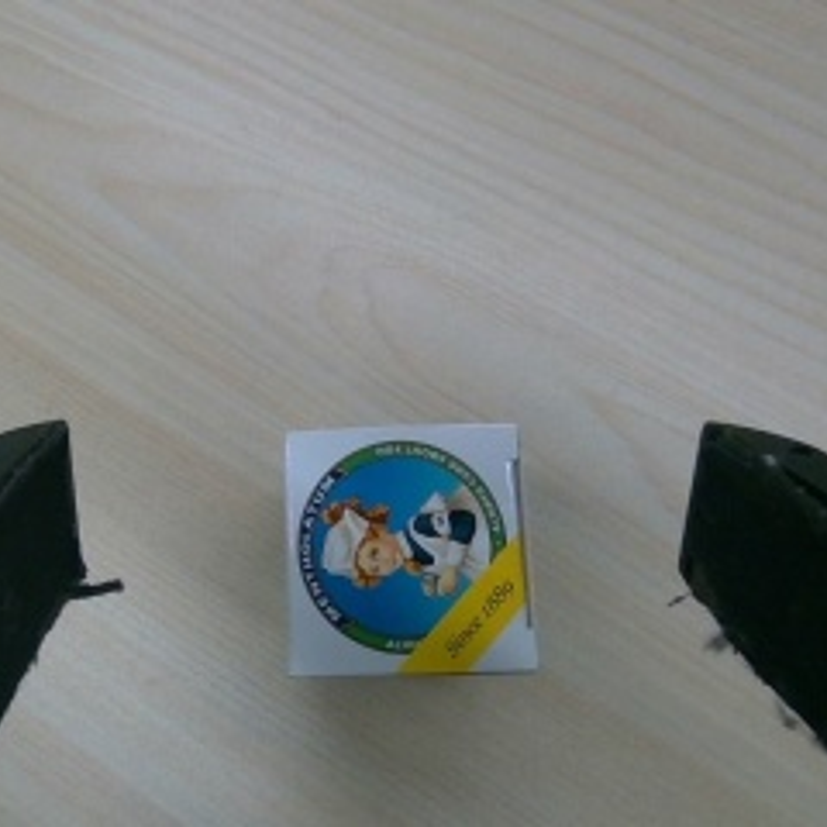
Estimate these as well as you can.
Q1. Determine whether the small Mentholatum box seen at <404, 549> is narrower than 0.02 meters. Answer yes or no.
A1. No

